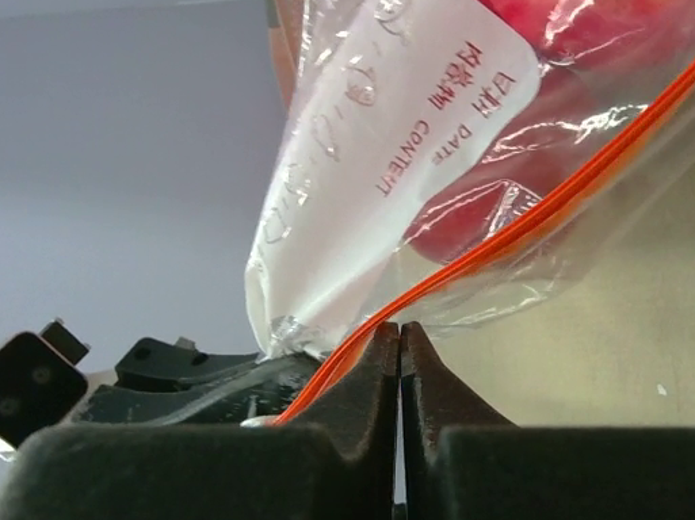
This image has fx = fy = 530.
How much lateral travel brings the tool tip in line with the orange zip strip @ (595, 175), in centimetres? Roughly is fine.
4 centimetres to the right.

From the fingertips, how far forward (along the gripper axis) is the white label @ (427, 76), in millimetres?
41 millimetres.

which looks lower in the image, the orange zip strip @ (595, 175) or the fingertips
The fingertips.

